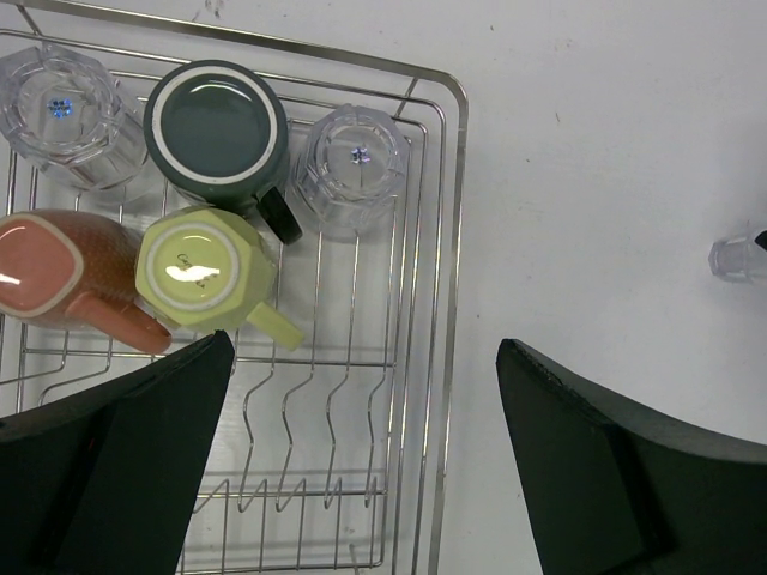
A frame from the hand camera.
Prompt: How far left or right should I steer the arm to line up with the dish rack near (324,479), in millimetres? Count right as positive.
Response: -45

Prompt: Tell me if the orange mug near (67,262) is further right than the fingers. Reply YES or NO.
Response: NO

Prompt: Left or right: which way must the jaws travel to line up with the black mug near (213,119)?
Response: left

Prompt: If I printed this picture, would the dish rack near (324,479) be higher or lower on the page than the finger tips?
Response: lower

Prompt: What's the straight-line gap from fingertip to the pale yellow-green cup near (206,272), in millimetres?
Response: 136

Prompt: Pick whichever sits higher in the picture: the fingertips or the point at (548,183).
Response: the point at (548,183)

